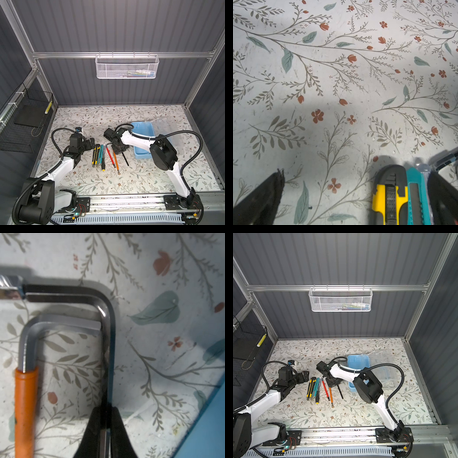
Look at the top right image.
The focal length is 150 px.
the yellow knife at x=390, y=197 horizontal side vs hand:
right
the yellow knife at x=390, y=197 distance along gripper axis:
0.036 m
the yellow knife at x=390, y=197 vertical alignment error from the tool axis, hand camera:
0.077 m down
